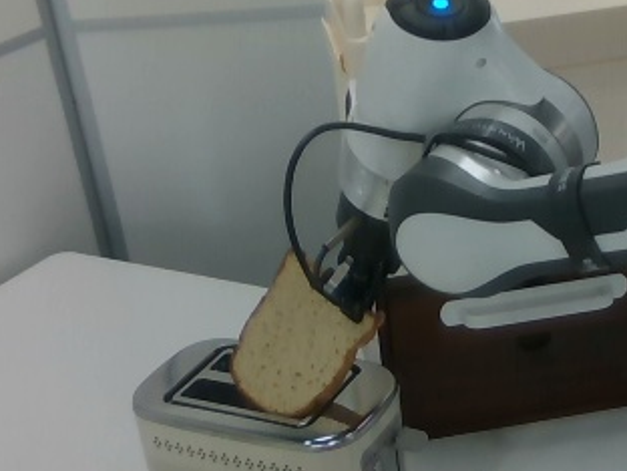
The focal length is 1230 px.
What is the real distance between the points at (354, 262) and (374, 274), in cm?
3.3
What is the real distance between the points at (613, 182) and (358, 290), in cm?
38.5
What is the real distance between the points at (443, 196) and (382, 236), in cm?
19.4
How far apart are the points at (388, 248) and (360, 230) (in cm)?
2.8
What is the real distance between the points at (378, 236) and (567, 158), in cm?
19.4
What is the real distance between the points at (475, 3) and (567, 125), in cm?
10.3
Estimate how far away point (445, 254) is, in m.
0.799
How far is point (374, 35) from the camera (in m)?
0.836
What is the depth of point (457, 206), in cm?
78.3
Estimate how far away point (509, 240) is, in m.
0.778
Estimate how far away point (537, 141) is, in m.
0.821
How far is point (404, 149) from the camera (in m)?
0.885
